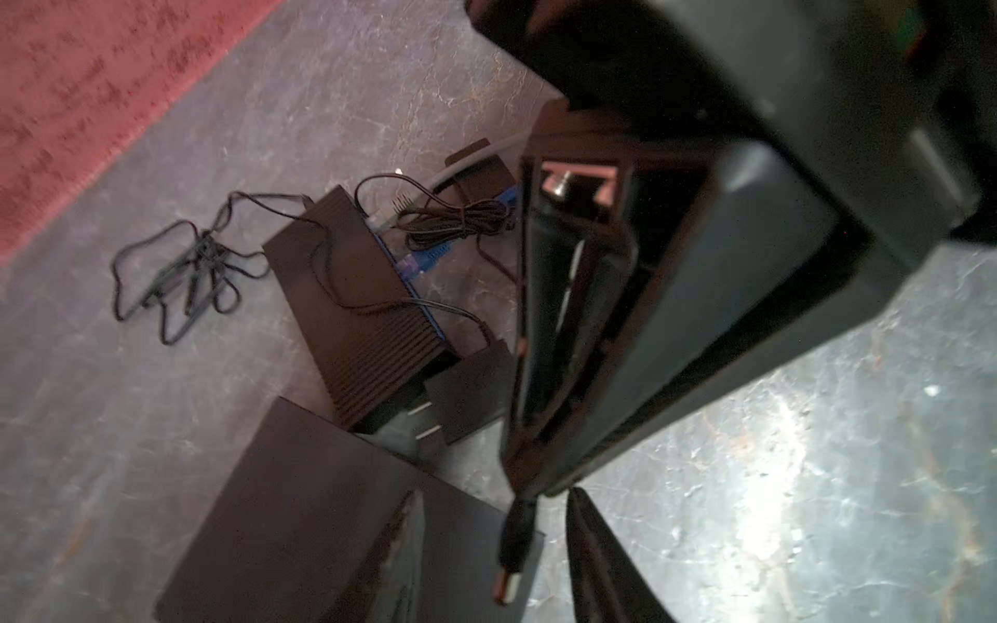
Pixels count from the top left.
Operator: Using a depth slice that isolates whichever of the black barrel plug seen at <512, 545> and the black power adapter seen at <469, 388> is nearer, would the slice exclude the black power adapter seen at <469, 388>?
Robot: Yes.
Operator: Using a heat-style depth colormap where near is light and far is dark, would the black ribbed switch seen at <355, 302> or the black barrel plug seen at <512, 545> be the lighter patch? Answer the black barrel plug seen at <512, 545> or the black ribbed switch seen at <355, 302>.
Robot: The black barrel plug.
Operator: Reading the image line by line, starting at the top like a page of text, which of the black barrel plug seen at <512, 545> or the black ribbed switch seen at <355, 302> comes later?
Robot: The black barrel plug.
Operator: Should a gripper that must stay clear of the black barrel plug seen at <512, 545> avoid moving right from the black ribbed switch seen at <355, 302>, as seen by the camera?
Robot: Yes.
